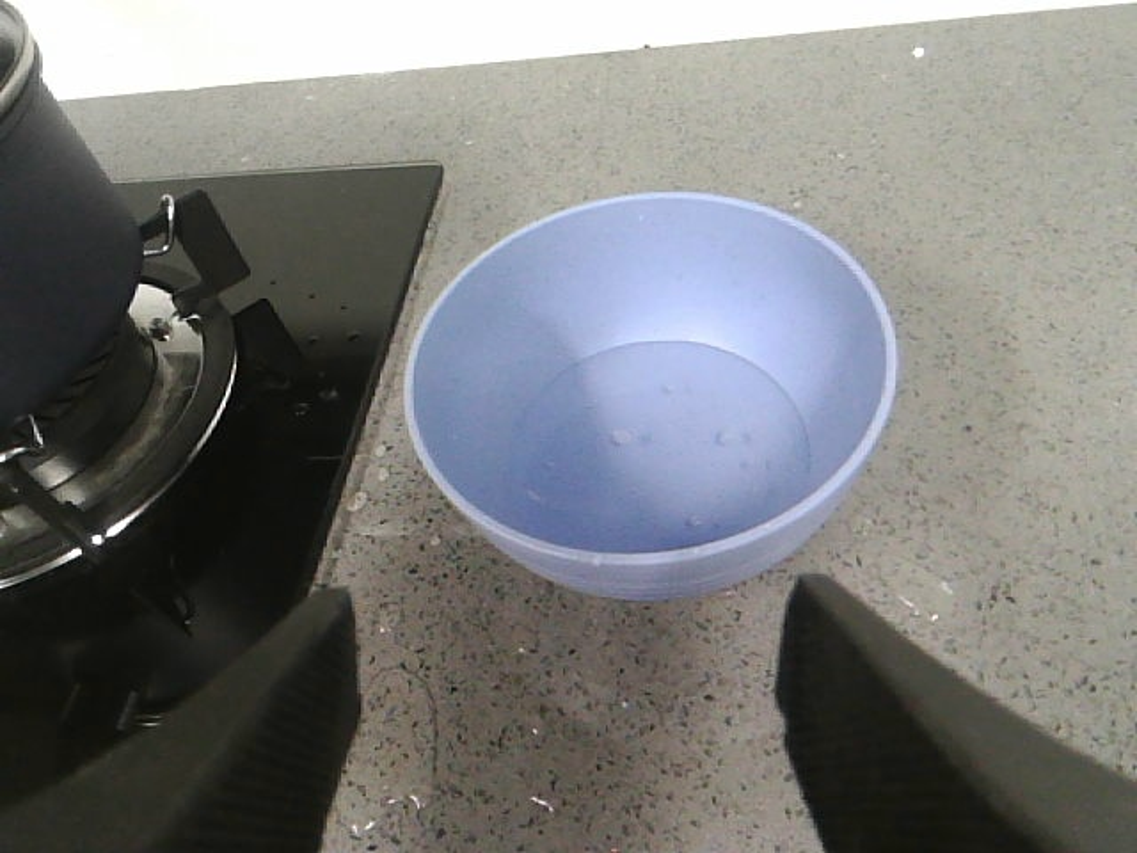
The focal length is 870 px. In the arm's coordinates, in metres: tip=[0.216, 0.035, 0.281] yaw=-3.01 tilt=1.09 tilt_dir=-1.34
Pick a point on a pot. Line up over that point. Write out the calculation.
Pot: pixel (68, 231)
Where the gripper would land: below the picture
Gap right in the picture ≈ -0.172 m
Gap up in the picture ≈ 0.183 m
Picture right, in the arm's axes = (cos(yaw), sin(yaw)) = (cos(-3.01), sin(-3.01)) = (-0.991, -0.131)
Picture up, in the arm's axes = (-sin(yaw), cos(yaw)) = (0.131, -0.991)
Move = gap right × picture right + gap up × picture up = -0.172 × (-0.991, -0.131) + 0.183 × (0.131, -0.991) = (0.194, -0.159) m
Goal = tip + move = (0.216, 0.035) + (0.194, -0.159) = (0.410, -0.124) m
Distance to move = √(0.194² + (-0.159)²) = 0.251 m
Lined up before the move (within 0.02 m)? 0.251 ≥ 0.02, so no
